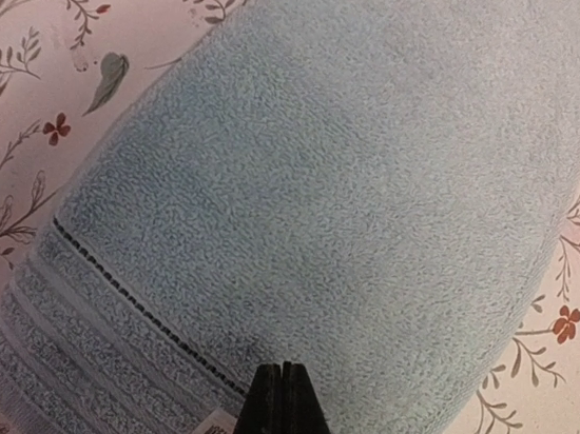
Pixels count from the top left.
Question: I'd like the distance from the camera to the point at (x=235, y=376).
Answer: ~104 mm

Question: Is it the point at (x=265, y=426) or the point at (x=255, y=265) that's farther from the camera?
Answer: the point at (x=255, y=265)

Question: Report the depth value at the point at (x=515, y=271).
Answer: ~115 mm

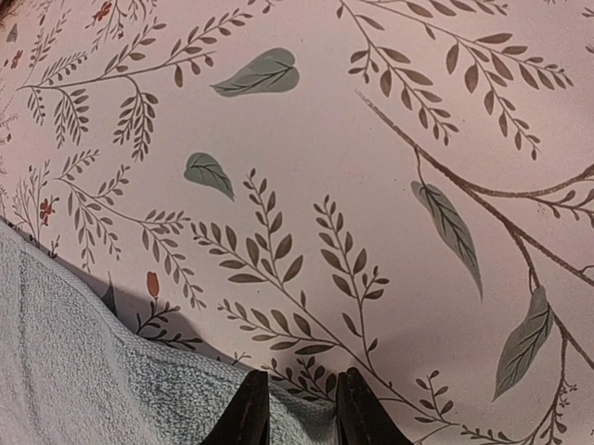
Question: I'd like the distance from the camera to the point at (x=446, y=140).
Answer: ~88 mm

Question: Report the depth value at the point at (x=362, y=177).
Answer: ~94 mm

